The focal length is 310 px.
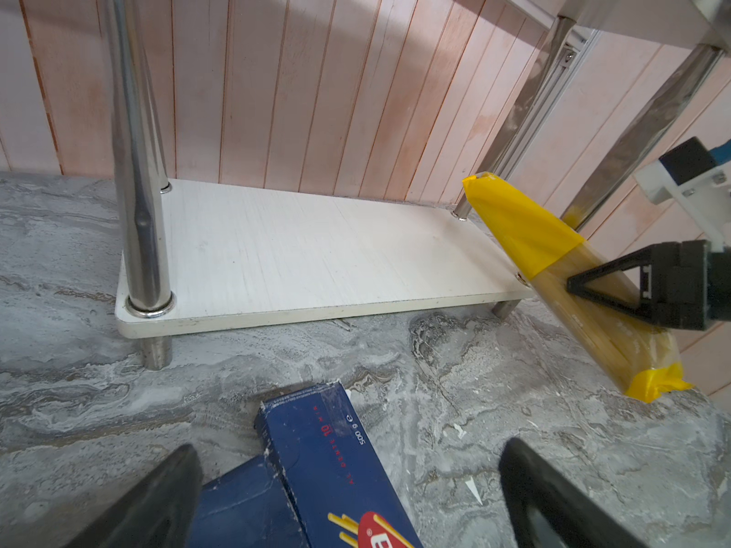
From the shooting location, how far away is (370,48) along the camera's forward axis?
1.703ft

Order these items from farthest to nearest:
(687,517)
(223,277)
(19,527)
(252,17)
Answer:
(252,17)
(687,517)
(223,277)
(19,527)

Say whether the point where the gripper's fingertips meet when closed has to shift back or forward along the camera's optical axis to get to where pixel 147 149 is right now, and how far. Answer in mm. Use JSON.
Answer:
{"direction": "forward", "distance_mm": 58}

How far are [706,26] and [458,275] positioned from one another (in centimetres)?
27.8

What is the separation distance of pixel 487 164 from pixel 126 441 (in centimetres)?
54.7

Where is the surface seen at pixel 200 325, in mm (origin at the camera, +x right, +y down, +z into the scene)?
(-124, 37, 223)

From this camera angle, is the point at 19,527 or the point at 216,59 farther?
the point at 216,59

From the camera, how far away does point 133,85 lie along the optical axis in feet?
0.435

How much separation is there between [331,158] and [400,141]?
0.159 metres

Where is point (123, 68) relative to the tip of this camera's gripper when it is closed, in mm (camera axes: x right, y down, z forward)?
(-97, -135, 34)

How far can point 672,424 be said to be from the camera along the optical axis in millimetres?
445

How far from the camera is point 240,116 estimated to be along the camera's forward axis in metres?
0.477

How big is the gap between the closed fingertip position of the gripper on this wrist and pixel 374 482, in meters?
0.139

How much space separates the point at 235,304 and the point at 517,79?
2.575 ft

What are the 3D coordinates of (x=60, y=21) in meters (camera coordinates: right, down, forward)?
(-0.339, -0.262, 0.330)

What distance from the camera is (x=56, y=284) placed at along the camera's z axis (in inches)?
10.42

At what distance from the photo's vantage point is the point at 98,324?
0.252m

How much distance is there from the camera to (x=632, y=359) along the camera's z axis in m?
0.289

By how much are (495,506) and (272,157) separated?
0.544m

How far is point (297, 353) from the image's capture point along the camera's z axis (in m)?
0.304

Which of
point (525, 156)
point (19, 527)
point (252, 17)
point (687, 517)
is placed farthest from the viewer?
point (525, 156)

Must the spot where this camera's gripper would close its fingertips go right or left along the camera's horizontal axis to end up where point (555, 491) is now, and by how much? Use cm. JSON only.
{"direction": "right", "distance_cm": 5.0}

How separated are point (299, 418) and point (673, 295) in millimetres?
313

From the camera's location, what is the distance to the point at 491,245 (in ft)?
1.681

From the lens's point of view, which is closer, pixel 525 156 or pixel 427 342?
pixel 427 342

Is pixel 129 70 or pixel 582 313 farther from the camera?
pixel 582 313

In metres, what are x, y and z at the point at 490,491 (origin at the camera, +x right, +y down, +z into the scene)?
(0.110, 0.180, 0.272)
